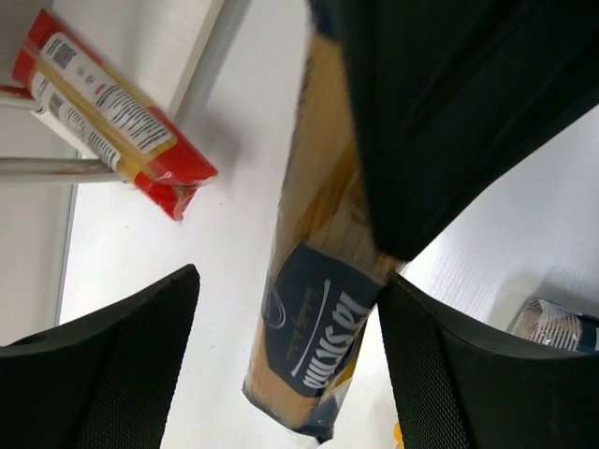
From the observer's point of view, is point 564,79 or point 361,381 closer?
point 564,79

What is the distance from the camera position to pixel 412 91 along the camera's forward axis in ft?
0.244

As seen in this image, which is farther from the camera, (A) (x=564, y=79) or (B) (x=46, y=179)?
(B) (x=46, y=179)

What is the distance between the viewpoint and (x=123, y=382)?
0.087m

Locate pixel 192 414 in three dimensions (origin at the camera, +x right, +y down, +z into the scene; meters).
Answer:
(-0.155, 0.270, 0.527)

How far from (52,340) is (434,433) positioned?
0.084 m

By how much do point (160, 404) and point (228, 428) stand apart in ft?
1.504

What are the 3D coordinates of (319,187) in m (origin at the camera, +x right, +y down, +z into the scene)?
(0.006, -0.011, 0.103)

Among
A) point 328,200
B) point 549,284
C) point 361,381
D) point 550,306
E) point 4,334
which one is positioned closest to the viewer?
point 328,200

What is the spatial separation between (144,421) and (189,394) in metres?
0.476

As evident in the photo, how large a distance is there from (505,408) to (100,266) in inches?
23.24

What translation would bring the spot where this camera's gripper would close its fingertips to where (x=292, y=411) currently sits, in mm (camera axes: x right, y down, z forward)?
(3, 60, 4)

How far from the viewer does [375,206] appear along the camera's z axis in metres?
0.090

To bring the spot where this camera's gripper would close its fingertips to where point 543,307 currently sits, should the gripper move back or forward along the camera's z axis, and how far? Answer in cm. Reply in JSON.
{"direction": "forward", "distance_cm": 16.3}

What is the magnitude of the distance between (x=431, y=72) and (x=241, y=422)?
526 mm

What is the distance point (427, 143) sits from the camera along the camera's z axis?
8.0 cm

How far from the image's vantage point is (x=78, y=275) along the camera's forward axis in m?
0.567

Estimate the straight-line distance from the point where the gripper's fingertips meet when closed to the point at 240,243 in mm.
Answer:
310

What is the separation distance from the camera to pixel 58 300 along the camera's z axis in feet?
1.950

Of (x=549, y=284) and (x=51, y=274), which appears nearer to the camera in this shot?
(x=549, y=284)

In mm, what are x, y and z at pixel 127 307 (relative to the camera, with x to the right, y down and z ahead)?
(-46, 21, 98)

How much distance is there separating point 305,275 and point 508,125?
69 mm

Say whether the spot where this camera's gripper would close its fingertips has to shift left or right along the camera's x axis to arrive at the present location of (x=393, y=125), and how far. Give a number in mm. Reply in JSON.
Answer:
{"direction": "right", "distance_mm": 26}

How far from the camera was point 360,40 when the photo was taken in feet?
0.226

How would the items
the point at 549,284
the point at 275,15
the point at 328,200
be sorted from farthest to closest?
the point at 275,15
the point at 549,284
the point at 328,200

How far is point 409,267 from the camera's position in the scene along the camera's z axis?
0.382m

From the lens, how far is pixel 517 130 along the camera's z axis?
7.8cm
